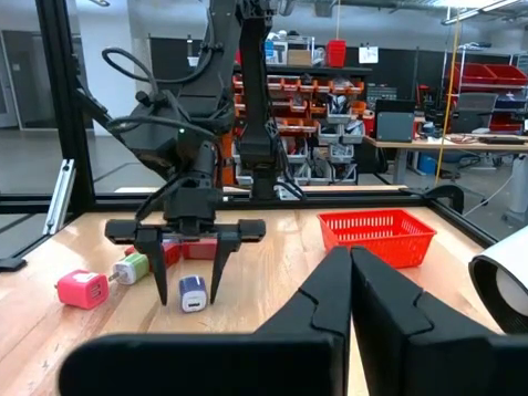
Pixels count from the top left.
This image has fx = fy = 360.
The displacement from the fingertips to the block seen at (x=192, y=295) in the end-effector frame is 0.150 m to the left, 0.195 m down and 0.252 m forward.
